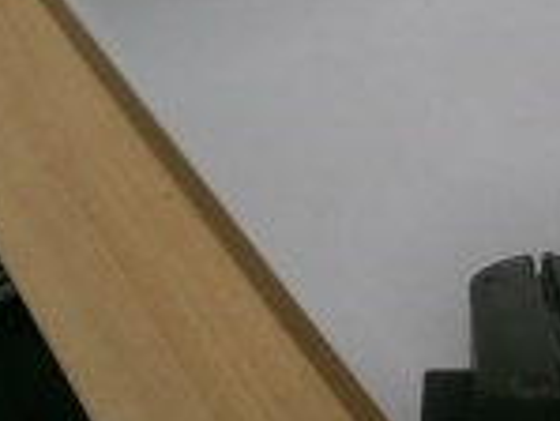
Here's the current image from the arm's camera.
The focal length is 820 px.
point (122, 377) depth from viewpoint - 0.207 m.
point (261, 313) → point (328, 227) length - 0.029 m.
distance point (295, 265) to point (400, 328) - 0.030 m.
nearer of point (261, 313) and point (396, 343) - Point (396, 343).
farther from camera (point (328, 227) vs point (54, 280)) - Point (54, 280).
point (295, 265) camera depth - 0.191 m.
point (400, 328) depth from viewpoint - 0.174 m.
